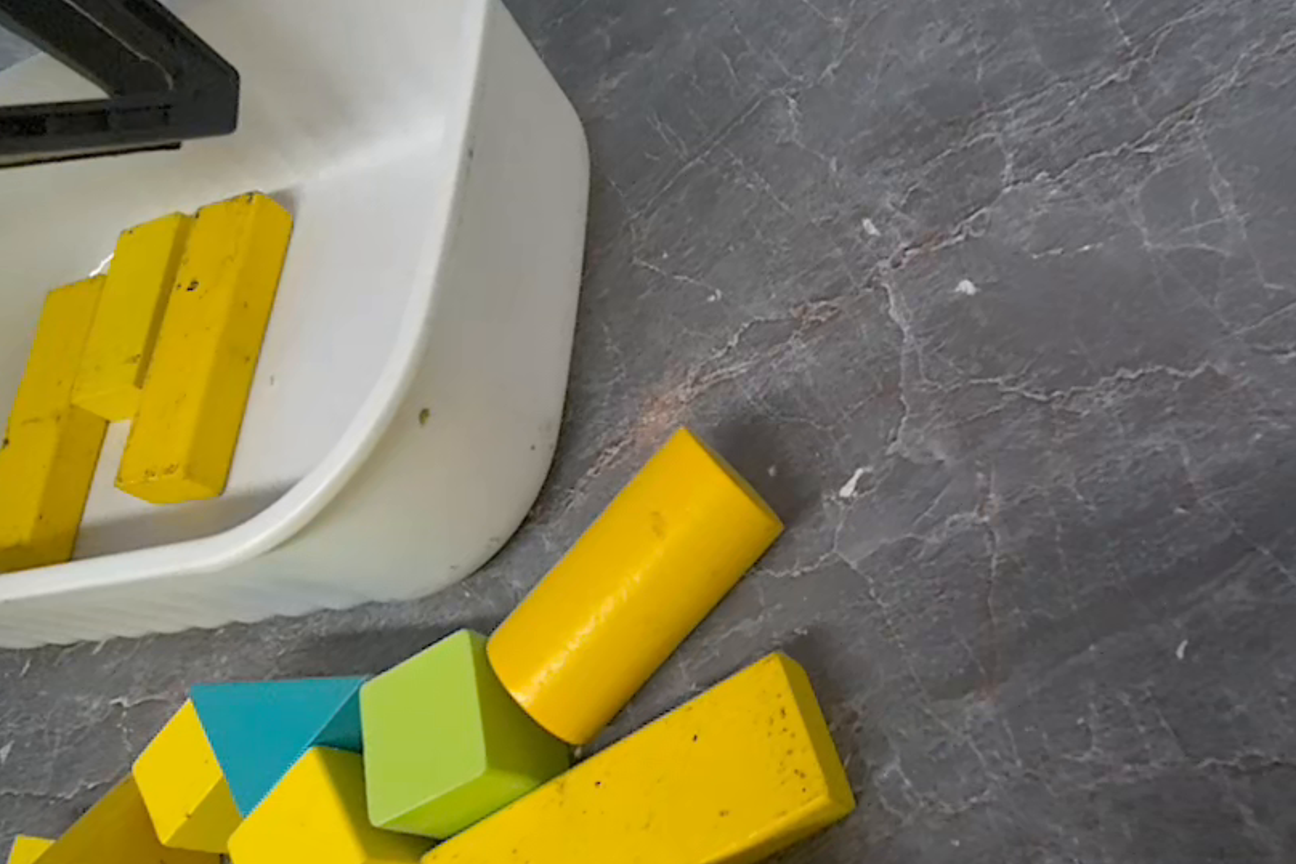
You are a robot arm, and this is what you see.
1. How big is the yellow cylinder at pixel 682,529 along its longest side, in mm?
About 61 millimeters.
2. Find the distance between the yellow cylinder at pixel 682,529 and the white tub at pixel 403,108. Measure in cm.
That's roughly 18.3 centimeters.
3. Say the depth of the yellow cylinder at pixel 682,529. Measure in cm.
It's about 21.6 centimeters away.
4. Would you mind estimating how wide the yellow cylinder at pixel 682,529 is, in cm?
Just about 2.8 centimeters.
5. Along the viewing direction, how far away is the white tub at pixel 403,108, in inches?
About 12.8 inches from the camera.
